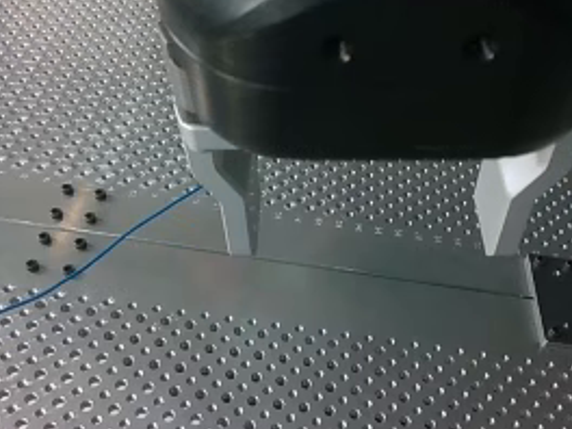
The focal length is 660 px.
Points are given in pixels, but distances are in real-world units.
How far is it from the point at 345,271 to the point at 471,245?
0.14 meters

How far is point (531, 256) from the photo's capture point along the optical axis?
0.63 metres

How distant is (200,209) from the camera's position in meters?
0.63

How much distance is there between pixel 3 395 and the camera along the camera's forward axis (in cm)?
49.5

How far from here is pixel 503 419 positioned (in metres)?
0.52

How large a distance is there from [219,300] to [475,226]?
0.27 metres

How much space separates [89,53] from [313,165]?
295 millimetres

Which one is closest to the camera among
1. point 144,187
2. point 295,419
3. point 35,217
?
point 295,419

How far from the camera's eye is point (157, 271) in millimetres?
578

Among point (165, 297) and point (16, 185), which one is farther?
point (16, 185)

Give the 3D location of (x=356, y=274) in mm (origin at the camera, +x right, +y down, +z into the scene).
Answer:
(65, 55, 603)

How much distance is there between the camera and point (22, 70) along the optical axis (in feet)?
2.41

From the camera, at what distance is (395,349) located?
21.74 inches

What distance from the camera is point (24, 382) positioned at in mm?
501

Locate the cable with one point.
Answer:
(55,287)

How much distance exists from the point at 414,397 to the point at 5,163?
0.43m

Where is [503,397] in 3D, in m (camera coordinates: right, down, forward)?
(0.179, 0.151, 0.535)

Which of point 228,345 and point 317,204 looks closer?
point 228,345
